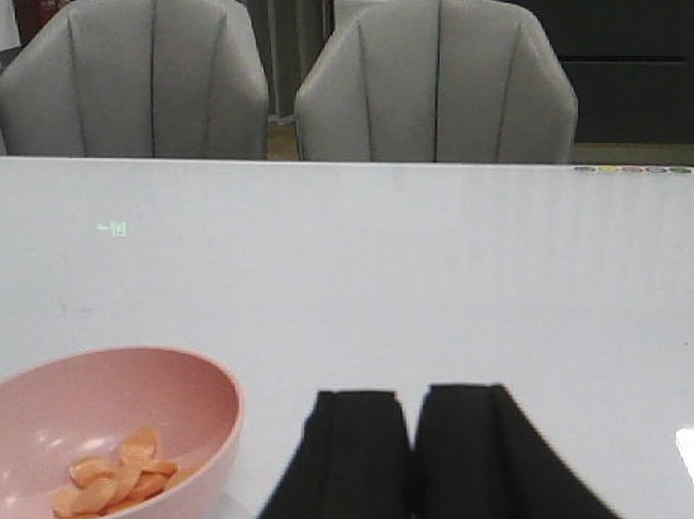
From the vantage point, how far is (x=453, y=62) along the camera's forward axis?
1302mm

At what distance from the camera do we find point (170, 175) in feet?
2.916

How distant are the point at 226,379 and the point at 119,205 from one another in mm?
464

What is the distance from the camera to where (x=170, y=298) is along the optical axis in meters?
0.598

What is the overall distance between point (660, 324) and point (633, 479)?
0.602 feet

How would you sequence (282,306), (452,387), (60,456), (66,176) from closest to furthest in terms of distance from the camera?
(452,387) < (60,456) < (282,306) < (66,176)

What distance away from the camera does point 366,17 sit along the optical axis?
1.305 metres

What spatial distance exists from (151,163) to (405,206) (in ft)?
1.143

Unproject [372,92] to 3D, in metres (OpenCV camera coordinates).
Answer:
(0.046, -0.297, 1.310)

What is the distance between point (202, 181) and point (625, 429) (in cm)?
58.2

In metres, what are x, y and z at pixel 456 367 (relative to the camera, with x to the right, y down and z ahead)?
(0.073, 0.072, 0.492)

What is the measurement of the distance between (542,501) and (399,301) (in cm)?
50.0

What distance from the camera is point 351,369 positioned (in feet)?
1.621

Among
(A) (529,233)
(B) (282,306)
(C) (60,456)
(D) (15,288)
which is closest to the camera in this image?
(C) (60,456)

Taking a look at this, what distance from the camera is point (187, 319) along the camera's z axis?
56.4cm

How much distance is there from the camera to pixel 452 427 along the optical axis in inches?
4.20

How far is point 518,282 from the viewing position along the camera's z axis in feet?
1.995

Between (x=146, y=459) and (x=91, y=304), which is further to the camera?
(x=91, y=304)

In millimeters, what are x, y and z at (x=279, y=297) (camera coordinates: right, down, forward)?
(-53, 30, 593)

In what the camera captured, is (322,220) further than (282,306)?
Yes

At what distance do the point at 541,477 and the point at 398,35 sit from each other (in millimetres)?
1292

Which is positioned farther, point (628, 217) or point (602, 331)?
point (628, 217)

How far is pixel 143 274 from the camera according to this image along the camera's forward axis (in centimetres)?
64.0
